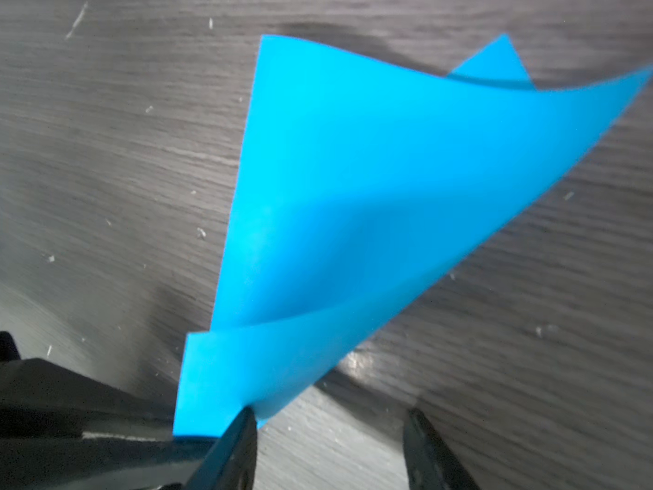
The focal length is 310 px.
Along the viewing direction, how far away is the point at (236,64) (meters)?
0.108 meters from the camera.
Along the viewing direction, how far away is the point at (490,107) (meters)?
0.076 meters from the camera.
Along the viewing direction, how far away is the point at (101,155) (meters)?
0.147 meters from the camera.
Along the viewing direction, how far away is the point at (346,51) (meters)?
0.090 meters from the camera.
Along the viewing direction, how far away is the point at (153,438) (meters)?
0.116 meters from the camera.
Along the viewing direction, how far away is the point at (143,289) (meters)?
0.145 meters from the camera.
